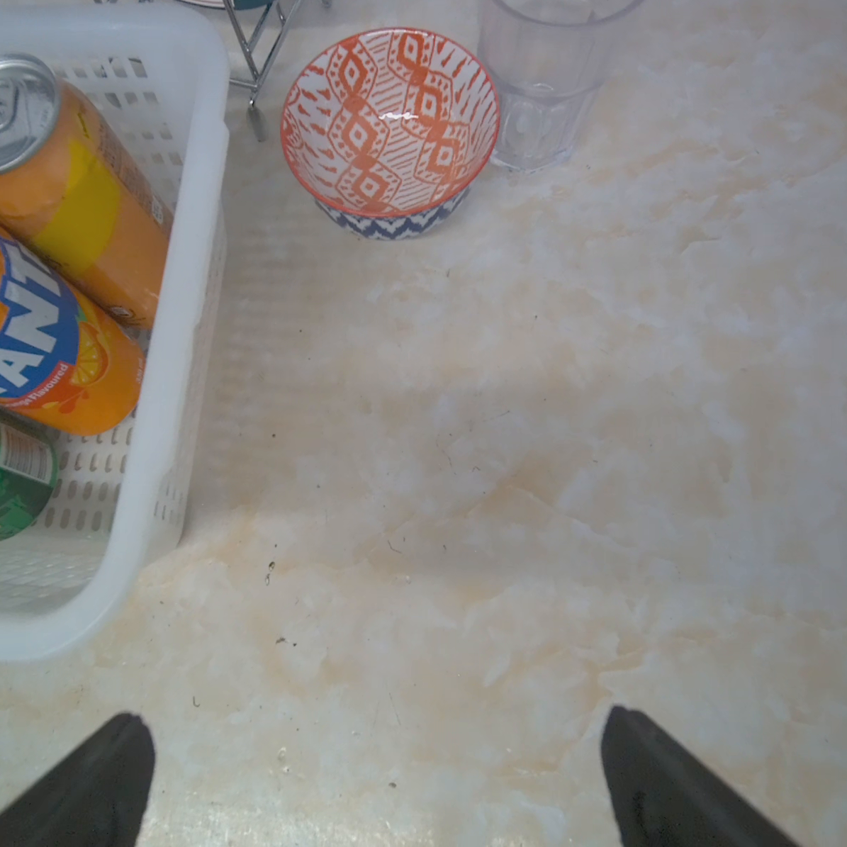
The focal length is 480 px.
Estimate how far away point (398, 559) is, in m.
0.250
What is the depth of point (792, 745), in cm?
21.7
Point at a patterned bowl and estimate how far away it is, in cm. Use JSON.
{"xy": [390, 107], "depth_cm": 29.0}
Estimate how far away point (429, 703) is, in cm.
23.3
